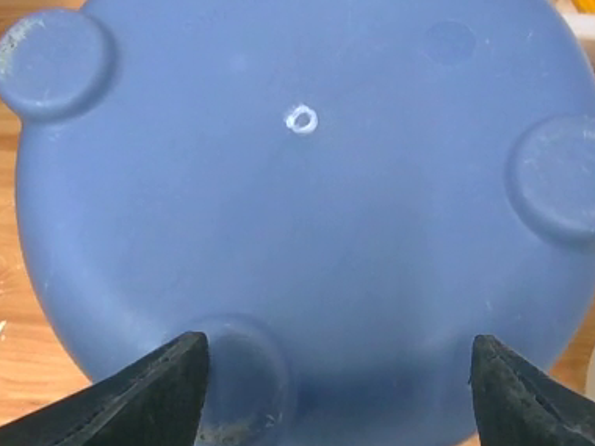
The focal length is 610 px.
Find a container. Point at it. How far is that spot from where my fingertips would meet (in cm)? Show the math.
Where the fingertips would meet: pixel (336, 351), depth ≈ 14.9 cm
Container: pixel (321, 143), depth ≈ 17.3 cm
Ahead = object depth − fingertip depth = 17.3 − 14.9 = 2.4 cm
Right of the fingertips ≈ -0.5 cm
Down from the fingertips ≈ -5.6 cm
Straight-line distance = √(ahead² + right² + down²) = √(2.4² + (-0.5)² + (-5.6)²) = 6.1 cm
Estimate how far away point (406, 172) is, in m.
0.171
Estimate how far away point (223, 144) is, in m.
0.174
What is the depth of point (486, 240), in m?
0.167
